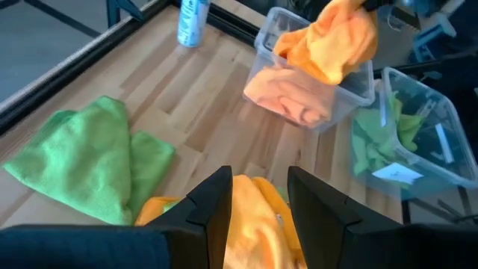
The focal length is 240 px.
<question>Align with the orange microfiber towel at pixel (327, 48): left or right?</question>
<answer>Right</answer>
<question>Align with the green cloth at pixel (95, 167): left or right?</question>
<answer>Left</answer>
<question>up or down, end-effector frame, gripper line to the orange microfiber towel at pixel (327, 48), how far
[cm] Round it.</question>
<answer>6 cm up</answer>
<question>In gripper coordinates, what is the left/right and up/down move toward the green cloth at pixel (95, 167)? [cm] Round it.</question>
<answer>22 cm left; 11 cm down</answer>
